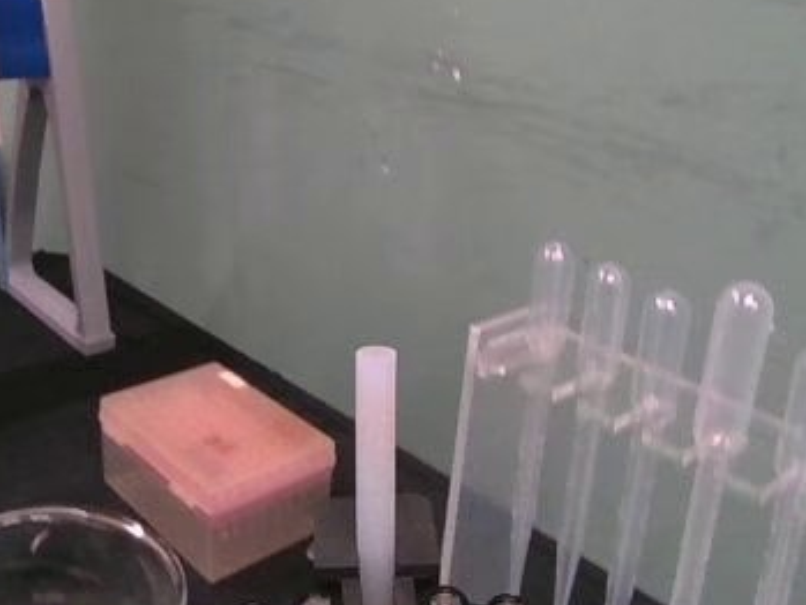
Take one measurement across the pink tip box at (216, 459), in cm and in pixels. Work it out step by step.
True size ≈ 12.7 cm
Endpoints: (139, 386), (300, 538)
Apparent size = √((300 − 139)² + (538 − 386)²) = 221 px
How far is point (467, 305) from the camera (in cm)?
88.8
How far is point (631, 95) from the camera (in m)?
0.72
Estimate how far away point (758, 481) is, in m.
0.25
